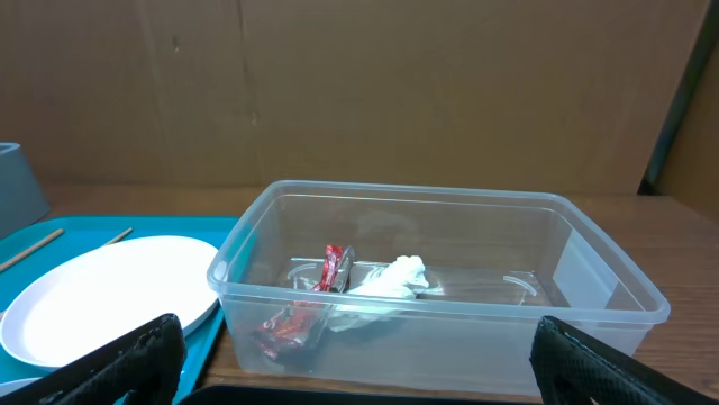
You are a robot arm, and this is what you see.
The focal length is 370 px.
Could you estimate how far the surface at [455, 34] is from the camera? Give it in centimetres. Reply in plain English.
The surface at [455, 34] is at a depth of 53.7 cm.

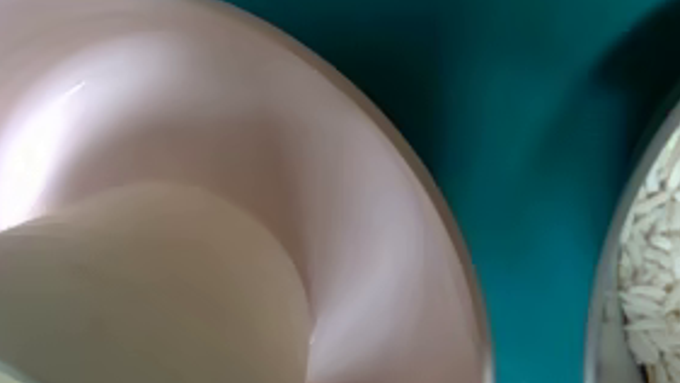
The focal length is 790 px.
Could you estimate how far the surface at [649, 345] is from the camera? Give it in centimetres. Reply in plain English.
The surface at [649, 345] is at a depth of 13.7 cm.

